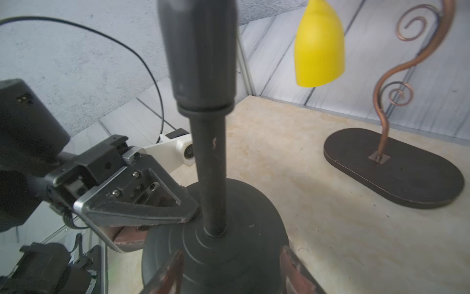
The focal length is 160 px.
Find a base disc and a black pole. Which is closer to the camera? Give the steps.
Base disc: at (230, 263), depth: about 11.2 cm
Black pole: at (198, 23), depth: about 4.6 cm
Compare the depths: 4.6 < 11.2
Answer: black pole
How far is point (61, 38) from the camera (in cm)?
40.3
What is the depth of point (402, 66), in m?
0.22
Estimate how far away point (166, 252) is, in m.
0.12
